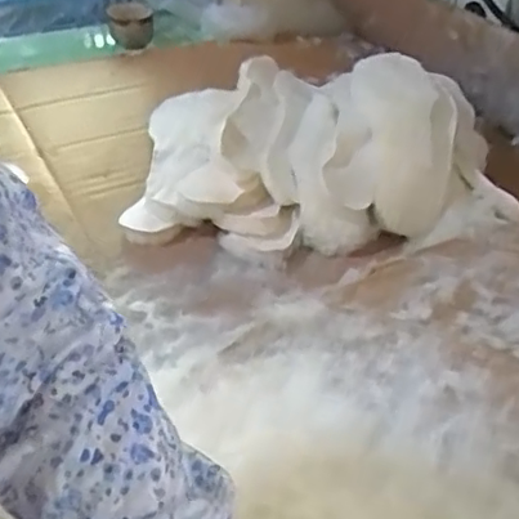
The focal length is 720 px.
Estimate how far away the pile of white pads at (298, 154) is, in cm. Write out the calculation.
Opposite edges: (117, 219), (518, 211)
Physical size: about 44.0 cm
Apparent size = sqrt((518 - 117)^2 + (219 - 211)^2) = 401 px
Distance from the camera = focal length * physical size / apparent size = 720 * 44.0 / 401 = 79.0 cm
